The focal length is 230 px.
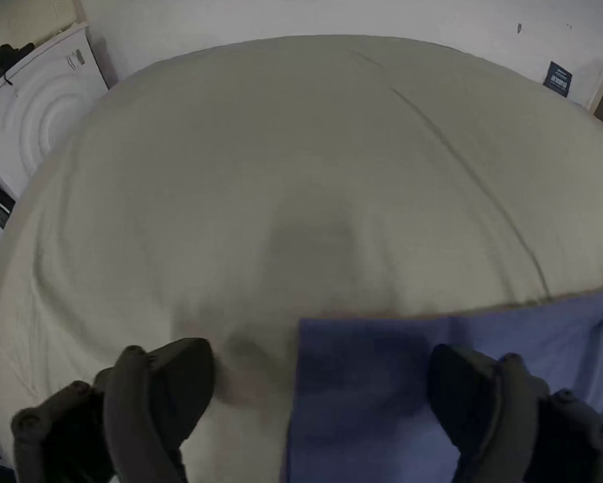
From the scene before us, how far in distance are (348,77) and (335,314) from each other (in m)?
0.29

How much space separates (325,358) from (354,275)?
1.69 inches

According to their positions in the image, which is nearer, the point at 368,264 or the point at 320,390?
the point at 320,390

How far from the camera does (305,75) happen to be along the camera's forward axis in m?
0.26

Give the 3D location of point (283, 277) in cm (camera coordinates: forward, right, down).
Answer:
(11.7, -0.9, 1.8)

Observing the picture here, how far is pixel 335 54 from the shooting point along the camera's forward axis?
13.21 inches

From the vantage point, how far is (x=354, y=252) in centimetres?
12.0

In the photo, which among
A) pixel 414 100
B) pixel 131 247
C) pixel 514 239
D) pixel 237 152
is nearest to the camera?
pixel 514 239

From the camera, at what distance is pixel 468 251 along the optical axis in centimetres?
11.2

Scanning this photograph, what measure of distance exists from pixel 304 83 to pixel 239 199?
0.647 feet

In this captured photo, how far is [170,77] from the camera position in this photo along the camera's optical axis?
0.38m

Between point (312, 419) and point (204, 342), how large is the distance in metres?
0.06

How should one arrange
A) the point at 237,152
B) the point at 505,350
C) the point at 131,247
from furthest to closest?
the point at 237,152, the point at 131,247, the point at 505,350

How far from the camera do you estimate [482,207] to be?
12.7 centimetres

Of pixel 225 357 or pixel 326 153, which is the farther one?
pixel 326 153

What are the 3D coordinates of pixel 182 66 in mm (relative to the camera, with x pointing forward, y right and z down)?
(441, -318, -447)

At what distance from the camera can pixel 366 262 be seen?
0.12 metres

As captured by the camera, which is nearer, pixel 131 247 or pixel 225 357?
pixel 225 357

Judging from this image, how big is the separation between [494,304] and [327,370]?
3.76 inches

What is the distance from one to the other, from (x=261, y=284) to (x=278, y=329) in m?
0.03

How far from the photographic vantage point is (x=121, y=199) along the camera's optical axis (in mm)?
167

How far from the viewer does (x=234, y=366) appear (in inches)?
3.78

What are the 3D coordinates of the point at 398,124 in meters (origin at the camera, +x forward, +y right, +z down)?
(0.181, 0.086, -0.107)
